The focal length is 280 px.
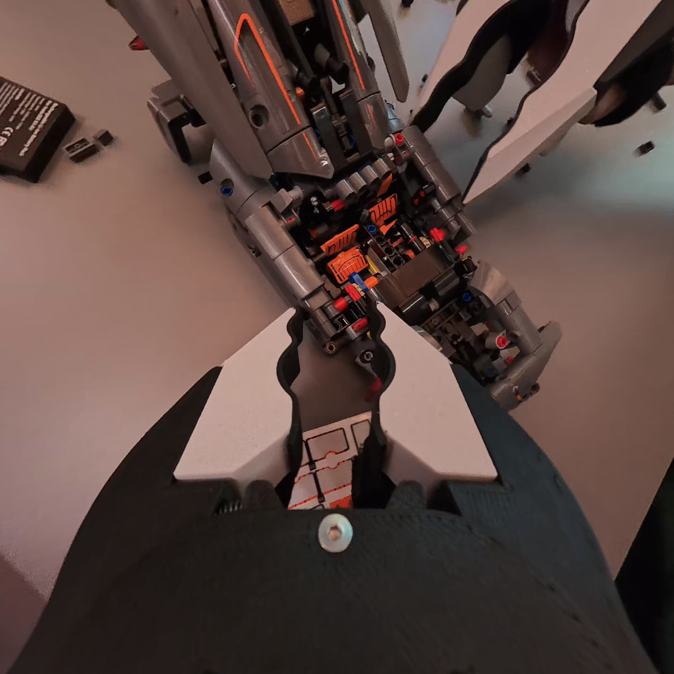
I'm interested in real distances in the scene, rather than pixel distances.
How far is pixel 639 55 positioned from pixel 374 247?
0.128 m

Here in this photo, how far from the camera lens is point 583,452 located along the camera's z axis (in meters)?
0.198

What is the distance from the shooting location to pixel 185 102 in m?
0.155

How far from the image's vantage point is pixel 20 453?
0.145 metres

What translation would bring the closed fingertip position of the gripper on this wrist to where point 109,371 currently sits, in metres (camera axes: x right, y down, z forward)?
(-0.127, 0.035, 0.007)

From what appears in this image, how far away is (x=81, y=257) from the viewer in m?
0.166

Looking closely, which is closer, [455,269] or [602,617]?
[602,617]

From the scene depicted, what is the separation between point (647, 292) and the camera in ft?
0.764

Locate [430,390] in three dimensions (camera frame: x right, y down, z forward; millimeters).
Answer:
(28, 16, 84)

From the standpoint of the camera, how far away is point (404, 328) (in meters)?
0.112

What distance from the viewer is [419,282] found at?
0.505 ft

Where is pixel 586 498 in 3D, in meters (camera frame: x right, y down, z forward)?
(0.169, 0.110, 0.192)

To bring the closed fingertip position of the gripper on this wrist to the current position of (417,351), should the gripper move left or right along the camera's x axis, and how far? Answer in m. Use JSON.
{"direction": "right", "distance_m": 0.028}

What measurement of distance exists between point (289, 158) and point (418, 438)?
12.7cm

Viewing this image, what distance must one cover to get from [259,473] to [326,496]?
0.385 feet

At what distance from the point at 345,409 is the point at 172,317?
0.388 feet

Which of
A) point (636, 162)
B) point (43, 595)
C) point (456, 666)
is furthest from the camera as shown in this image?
point (636, 162)

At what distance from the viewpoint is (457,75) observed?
158 millimetres

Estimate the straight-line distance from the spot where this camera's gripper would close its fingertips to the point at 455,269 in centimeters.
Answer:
7.2

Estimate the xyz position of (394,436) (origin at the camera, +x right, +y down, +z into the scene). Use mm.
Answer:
(14, 25, 70)

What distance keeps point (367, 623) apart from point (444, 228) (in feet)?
0.581

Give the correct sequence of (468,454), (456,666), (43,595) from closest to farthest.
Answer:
(456,666)
(468,454)
(43,595)

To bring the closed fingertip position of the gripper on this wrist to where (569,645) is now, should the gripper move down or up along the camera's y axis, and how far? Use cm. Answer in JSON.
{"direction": "down", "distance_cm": 5.7}

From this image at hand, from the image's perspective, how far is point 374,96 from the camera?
133 millimetres

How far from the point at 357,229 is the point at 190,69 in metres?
0.094

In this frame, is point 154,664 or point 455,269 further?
point 455,269

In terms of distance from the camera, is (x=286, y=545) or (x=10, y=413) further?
(x=10, y=413)
